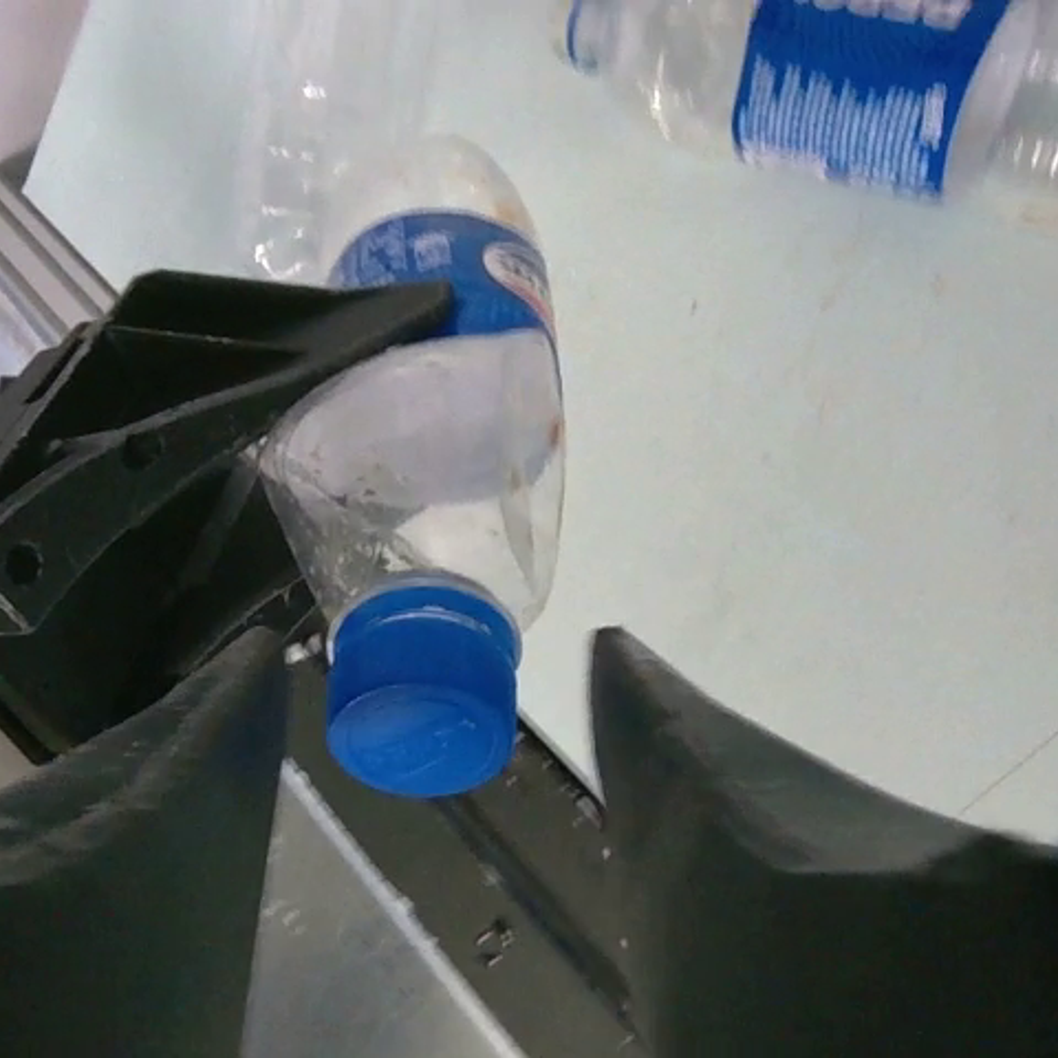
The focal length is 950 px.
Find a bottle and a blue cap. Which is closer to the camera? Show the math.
Bottle: pixel (408, 463), depth ~ 16.8 cm
Blue cap: pixel (428, 644), depth ~ 14.0 cm
Compare the depths: 14.0 < 16.8
Closer: blue cap
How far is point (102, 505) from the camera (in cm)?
18.9
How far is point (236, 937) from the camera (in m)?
0.106
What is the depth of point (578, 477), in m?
0.417
